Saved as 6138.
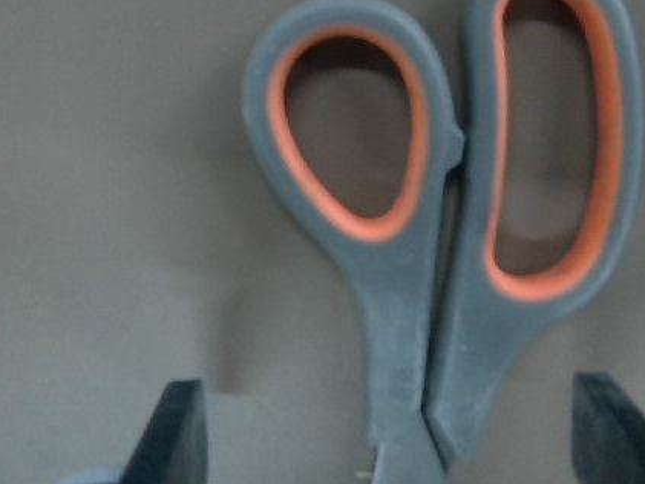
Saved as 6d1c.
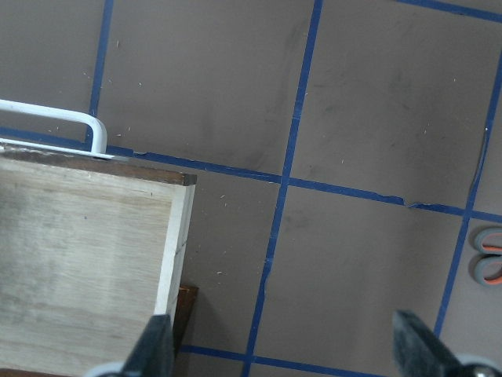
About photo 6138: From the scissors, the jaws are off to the left as seen in the photo.
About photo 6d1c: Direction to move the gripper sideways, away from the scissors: left.
